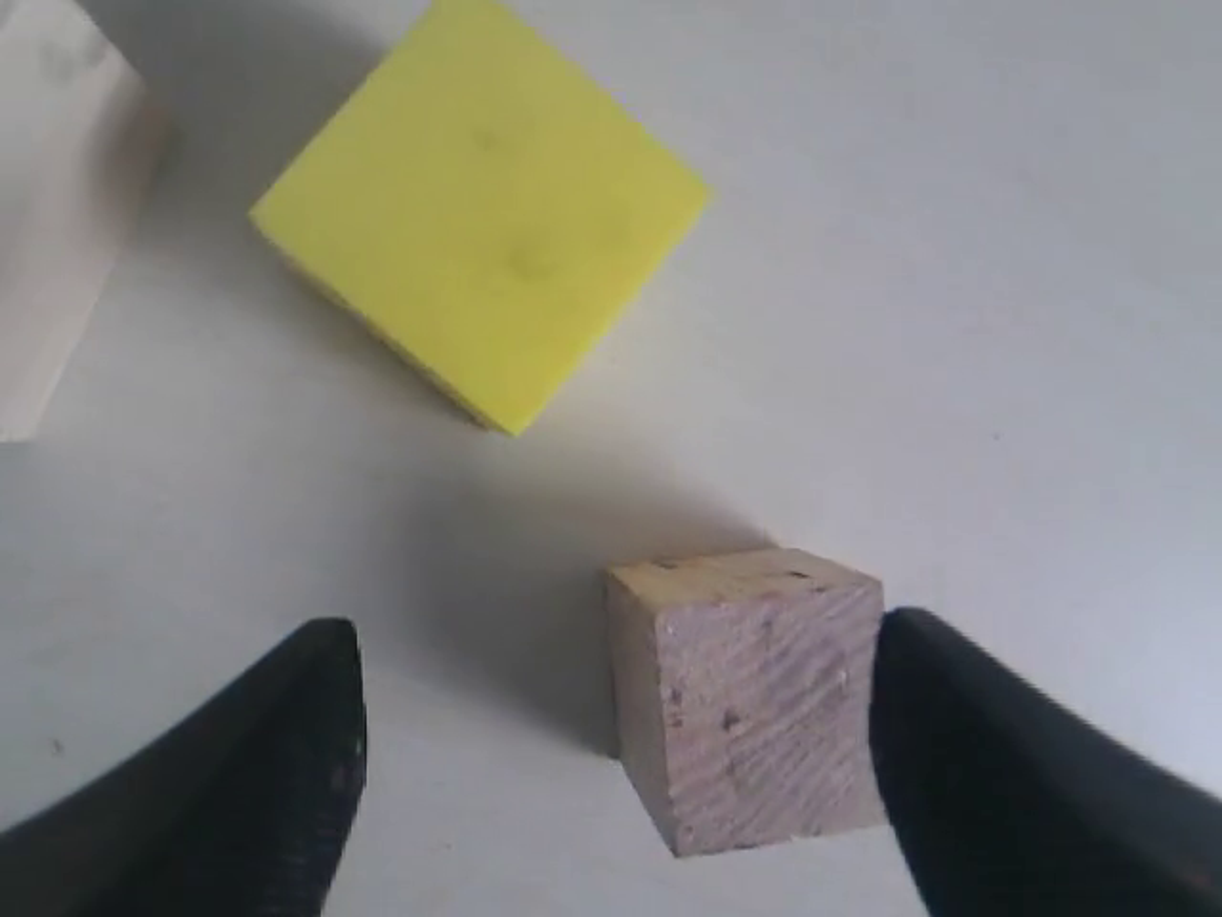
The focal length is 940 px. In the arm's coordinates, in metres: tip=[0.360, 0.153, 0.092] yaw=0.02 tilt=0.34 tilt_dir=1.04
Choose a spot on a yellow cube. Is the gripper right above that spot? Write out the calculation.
Yellow cube: pixel (476, 201)
Going straight down, the gripper lands at: (522, 526)
Gap right in the image: about -0.016 m
Gap up in the image: about 0.068 m
Image right, in the arm's axes = (cos(yaw), sin(yaw)) = (cos(0.02), sin(0.02)) = (1.000, 0.020)
Image up, in the arm's axes = (-sin(yaw), cos(yaw)) = (-0.020, 1.000)
Move = gap right * image right + gap up * image up = -0.016 * (1.000, 0.020) + 0.068 * (-0.020, 1.000) = (-0.017, 0.068) m
Goal = tip + move = (0.360, 0.153) + (-0.017, 0.068) = (0.343, 0.221) m
Distance to move = sqrt((-0.017)^2 + 0.068^2) = 0.070 m
Lined up (within 0.02 m)? 0.070 >= 0.02, so no
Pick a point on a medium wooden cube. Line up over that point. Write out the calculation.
Medium wooden cube: pixel (757, 715)
Going straight down, the gripper lands at: (522, 526)
Gap right in the image: about 0.040 m
Gap up in the image: about -0.029 m
Image right, in the arm's axes = (cos(yaw), sin(yaw)) = (cos(0.02), sin(0.02)) = (1.000, 0.020)
Image up, in the arm's axes = (-sin(yaw), cos(yaw)) = (-0.020, 1.000)
Move = gap right * image right + gap up * image up = 0.040 * (1.000, 0.020) + (-0.029) * (-0.020, 1.000) = (0.041, -0.028) m
Goal = tip + move = (0.360, 0.153) + (0.041, -0.028) = (0.401, 0.125) m
Distance to move = sqrt(0.041^2 + (-0.028)^2) = 0.050 m
Lined up before moving (within 0.02 m)? 0.050 >= 0.02, so no
